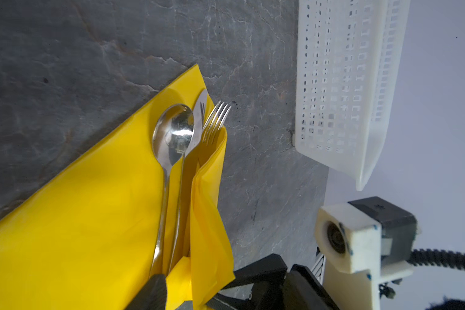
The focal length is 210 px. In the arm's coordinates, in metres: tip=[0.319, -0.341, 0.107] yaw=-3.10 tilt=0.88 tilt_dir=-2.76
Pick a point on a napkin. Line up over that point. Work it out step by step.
Napkin: at (76, 241)
Spot straight below the gripper: (128, 225)
Offset right in the image ≈ -0.032 m
Offset up in the image ≈ 0.002 m
Image right, in the arm's axes = (cos(yaw), sin(yaw)) = (cos(-3.10), sin(-3.10)) = (-0.999, -0.042)
Image up, in the arm's axes = (-sin(yaw), cos(yaw)) = (0.042, -0.999)
Move = offset right * image right + offset up * image up = -0.032 * (-0.999, -0.042) + 0.002 * (0.042, -0.999) = (0.032, -0.001) m
Goal = tip + move = (0.319, -0.341) + (0.032, -0.001) = (0.351, -0.342) m
Distance to move = sqrt(0.032^2 + (-0.001)^2) = 0.032 m
Lined up to begin with (within 0.02 m)? 0.032 >= 0.02, so no
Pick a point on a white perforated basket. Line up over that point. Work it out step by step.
White perforated basket: at (346, 83)
Spot straight below the gripper: (128, 225)
Offset right in the image ≈ 0.234 m
Offset up in the image ≈ 0.110 m
Image right, in the arm's axes = (cos(yaw), sin(yaw)) = (cos(-3.10), sin(-3.10)) = (-0.999, -0.042)
Image up, in the arm's axes = (-sin(yaw), cos(yaw)) = (0.042, -0.999)
Move = offset right * image right + offset up * image up = 0.234 * (-0.999, -0.042) + 0.110 * (0.042, -0.999) = (-0.229, -0.120) m
Goal = tip + move = (0.319, -0.341) + (-0.229, -0.120) = (0.090, -0.461) m
Distance to move = sqrt((-0.229)^2 + (-0.120)^2) = 0.259 m
Lined up to begin with (within 0.02 m)? 0.259 >= 0.02, so no
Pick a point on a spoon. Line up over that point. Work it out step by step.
Spoon: at (173, 136)
Spot straight below the gripper: (128, 225)
Offset right in the image ≈ 0.033 m
Offset up in the image ≈ 0.060 m
Image right, in the arm's axes = (cos(yaw), sin(yaw)) = (cos(-3.10), sin(-3.10)) = (-0.999, -0.042)
Image up, in the arm's axes = (-sin(yaw), cos(yaw)) = (0.042, -0.999)
Move = offset right * image right + offset up * image up = 0.033 * (-0.999, -0.042) + 0.060 * (0.042, -0.999) = (-0.030, -0.061) m
Goal = tip + move = (0.319, -0.341) + (-0.030, -0.061) = (0.289, -0.402) m
Distance to move = sqrt((-0.030)^2 + (-0.061)^2) = 0.068 m
Lined up to begin with (within 0.02 m)? 0.068 >= 0.02, so no
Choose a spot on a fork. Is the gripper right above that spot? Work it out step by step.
Fork: at (216, 118)
Spot straight below the gripper: (128, 225)
Offset right in the image ≈ 0.093 m
Offset up in the image ≈ 0.072 m
Image right, in the arm's axes = (cos(yaw), sin(yaw)) = (cos(-3.10), sin(-3.10)) = (-0.999, -0.042)
Image up, in the arm's axes = (-sin(yaw), cos(yaw)) = (0.042, -0.999)
Move = offset right * image right + offset up * image up = 0.093 * (-0.999, -0.042) + 0.072 * (0.042, -0.999) = (-0.090, -0.076) m
Goal = tip + move = (0.319, -0.341) + (-0.090, -0.076) = (0.229, -0.417) m
Distance to move = sqrt((-0.090)^2 + (-0.076)^2) = 0.118 m
Lined up (within 0.02 m)? 0.118 >= 0.02, so no
